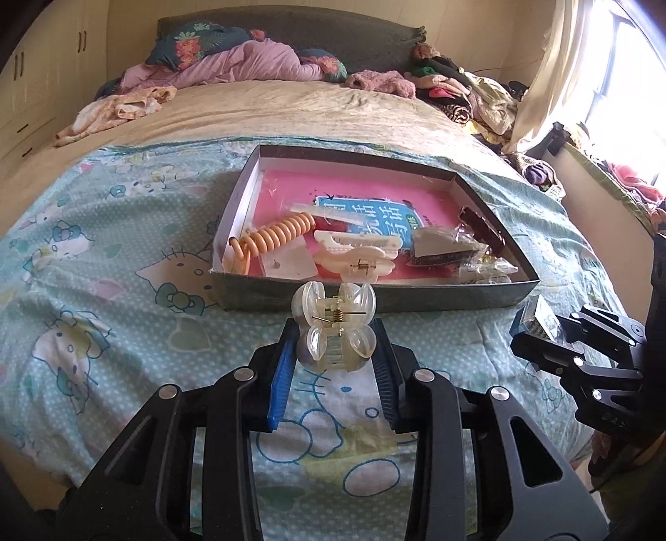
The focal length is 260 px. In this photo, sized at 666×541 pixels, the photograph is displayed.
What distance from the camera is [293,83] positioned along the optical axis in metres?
1.06

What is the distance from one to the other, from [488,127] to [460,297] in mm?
1788

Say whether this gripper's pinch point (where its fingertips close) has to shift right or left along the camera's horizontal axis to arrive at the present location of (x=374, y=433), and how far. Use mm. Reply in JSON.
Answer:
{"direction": "right", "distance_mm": 26}

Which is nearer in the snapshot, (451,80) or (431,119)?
(431,119)

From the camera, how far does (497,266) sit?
0.675 ft

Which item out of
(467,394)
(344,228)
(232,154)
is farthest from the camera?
(232,154)

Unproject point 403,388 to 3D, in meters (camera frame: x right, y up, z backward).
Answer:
(0.023, -0.040, -0.073)

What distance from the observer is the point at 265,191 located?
283 millimetres

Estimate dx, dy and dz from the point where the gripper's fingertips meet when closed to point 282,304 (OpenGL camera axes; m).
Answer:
(-0.035, 0.008, -0.042)

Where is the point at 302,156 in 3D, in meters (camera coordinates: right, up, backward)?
(-0.040, 0.144, -0.316)

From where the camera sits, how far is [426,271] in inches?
9.09

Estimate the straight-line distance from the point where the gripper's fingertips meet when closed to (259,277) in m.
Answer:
0.06

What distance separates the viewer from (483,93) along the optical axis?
1272 millimetres

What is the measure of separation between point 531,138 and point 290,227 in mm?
1886

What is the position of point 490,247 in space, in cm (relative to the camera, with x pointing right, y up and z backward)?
(16.7, 1.9, -23.5)

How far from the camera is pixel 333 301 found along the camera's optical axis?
4.28 inches

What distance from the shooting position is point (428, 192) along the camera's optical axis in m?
0.35

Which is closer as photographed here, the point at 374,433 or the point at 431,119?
the point at 374,433

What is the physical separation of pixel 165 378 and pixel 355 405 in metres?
0.12

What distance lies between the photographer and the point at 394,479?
0.11 metres

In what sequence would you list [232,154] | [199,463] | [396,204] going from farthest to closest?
[232,154]
[396,204]
[199,463]

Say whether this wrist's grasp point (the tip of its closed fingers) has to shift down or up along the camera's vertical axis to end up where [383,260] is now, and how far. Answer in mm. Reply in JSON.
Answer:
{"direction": "up", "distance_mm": 39}

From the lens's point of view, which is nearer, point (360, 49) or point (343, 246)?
point (343, 246)

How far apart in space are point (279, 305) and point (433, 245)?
145mm

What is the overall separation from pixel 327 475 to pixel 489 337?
18.1 cm

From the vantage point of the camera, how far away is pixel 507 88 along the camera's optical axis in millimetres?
1336

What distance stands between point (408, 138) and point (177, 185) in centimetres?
54.4
